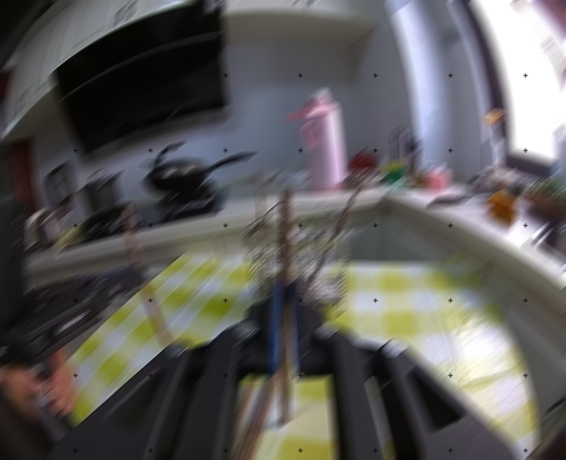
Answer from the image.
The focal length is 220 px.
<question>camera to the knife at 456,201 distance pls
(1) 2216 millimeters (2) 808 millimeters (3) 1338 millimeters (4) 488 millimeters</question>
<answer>4</answer>
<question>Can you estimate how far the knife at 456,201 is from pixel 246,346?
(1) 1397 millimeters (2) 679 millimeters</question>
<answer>2</answer>
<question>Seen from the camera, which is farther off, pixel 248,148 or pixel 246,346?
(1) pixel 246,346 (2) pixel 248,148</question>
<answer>2</answer>
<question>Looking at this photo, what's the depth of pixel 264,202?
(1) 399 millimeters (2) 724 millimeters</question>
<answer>2</answer>
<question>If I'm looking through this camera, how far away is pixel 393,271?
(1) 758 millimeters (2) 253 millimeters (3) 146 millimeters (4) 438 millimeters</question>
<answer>4</answer>
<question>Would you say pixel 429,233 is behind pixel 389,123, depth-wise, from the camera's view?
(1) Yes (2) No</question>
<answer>2</answer>
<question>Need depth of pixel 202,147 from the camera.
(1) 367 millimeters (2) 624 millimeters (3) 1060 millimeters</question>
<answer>3</answer>
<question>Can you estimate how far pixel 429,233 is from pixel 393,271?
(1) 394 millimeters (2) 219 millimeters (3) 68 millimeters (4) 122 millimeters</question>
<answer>2</answer>
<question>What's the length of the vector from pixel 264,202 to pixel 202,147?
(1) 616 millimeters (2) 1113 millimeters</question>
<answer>1</answer>
